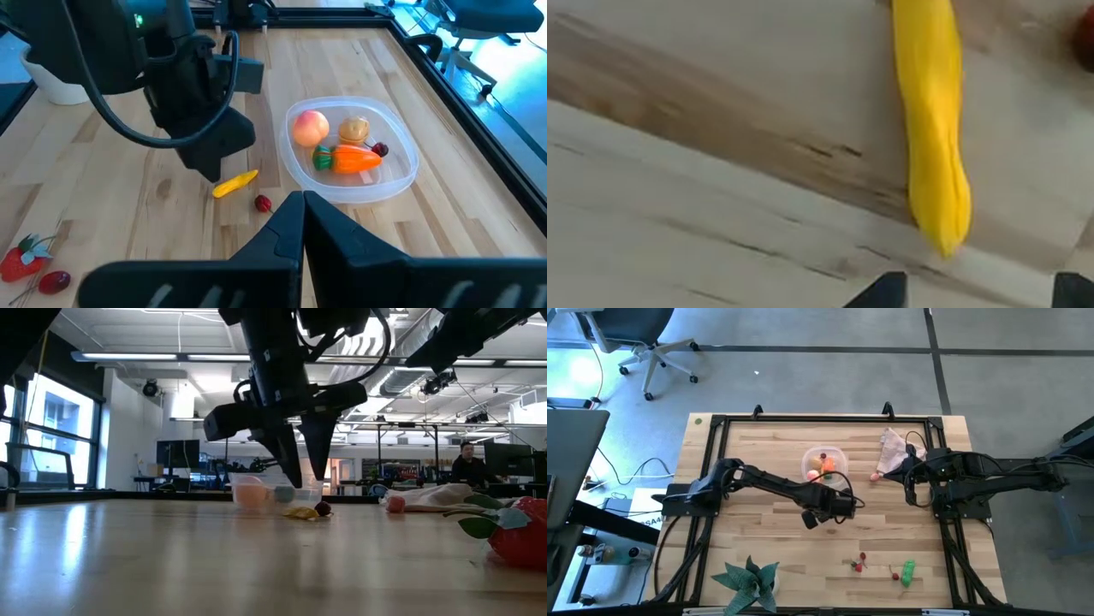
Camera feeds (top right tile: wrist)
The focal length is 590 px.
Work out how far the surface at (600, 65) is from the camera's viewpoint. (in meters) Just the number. 0.129
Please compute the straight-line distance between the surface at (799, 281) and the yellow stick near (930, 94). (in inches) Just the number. 2.2
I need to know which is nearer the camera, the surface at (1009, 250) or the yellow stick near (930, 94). yellow stick near (930, 94)
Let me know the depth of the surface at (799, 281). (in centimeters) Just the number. 14.6
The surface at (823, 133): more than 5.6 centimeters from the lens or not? Yes
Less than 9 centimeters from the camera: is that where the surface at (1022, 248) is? No
